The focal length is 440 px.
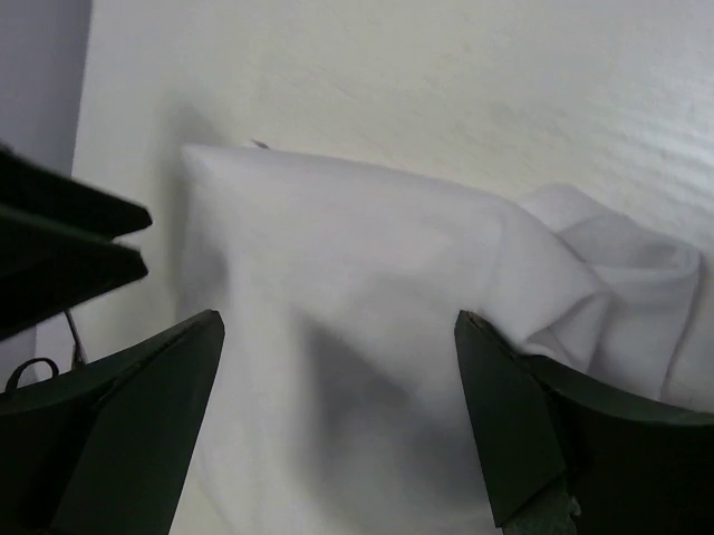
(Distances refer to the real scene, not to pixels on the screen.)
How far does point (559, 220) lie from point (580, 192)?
10 mm

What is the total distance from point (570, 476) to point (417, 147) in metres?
0.125

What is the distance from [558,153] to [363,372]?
4.36 inches

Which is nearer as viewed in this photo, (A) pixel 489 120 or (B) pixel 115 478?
(B) pixel 115 478

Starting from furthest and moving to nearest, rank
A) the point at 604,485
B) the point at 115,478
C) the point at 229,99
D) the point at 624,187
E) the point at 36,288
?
the point at 229,99 > the point at 36,288 > the point at 624,187 > the point at 115,478 > the point at 604,485

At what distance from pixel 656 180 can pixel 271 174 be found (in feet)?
0.520

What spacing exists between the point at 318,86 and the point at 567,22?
114 millimetres

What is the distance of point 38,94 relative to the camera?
518 mm

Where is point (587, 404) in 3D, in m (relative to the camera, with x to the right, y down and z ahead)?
(0.039, 0.022, 0.073)

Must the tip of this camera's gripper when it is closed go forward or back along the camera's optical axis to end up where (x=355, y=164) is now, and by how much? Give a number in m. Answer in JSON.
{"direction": "forward", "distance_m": 0.038}

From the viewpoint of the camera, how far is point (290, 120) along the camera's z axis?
0.728ft

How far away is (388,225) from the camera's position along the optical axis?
16.7cm

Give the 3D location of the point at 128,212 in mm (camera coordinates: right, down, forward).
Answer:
(-144, -39, 272)

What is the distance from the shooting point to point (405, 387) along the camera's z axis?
0.546 ft

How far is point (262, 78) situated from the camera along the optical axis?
0.786 feet

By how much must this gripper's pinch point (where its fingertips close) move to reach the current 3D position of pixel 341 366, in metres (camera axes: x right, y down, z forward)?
(-0.001, 0.024, 0.044)

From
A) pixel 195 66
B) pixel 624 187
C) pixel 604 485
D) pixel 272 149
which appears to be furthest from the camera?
pixel 195 66

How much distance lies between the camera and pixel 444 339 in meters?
0.154

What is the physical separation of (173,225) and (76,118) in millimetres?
351

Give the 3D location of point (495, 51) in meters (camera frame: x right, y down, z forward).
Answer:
(0.045, -0.073, 0.142)

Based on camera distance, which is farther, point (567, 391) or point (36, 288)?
point (36, 288)

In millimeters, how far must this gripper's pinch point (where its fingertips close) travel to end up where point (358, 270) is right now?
39

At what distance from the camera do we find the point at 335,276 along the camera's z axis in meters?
0.194

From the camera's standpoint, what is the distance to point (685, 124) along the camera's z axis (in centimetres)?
10.7

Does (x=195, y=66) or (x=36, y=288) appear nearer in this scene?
(x=36, y=288)

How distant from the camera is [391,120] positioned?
17.4 cm

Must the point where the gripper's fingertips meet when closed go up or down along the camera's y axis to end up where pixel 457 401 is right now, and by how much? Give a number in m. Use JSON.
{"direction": "down", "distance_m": 0.027}
